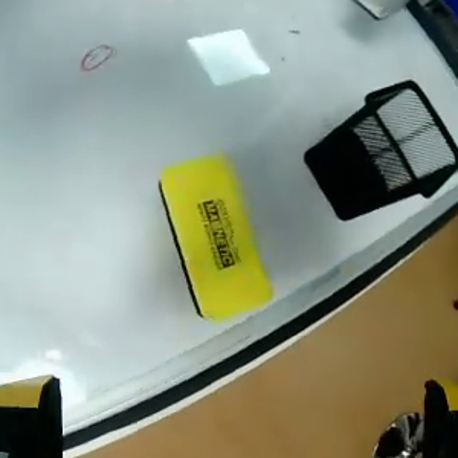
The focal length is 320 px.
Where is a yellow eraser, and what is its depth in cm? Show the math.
Position in the image: (229, 284)
Opposite edges: (191, 161), (237, 312)
Apparent size = √((237 - 191)² + (312 - 161)²) = 158 px
Actual size ≈ 10.6 cm
Distance = focal length · actual size / apparent size = 320 · 10.6 / 158 = 21.5 cm
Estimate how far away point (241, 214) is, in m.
0.218
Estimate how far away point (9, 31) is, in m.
0.202
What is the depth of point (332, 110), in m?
0.297
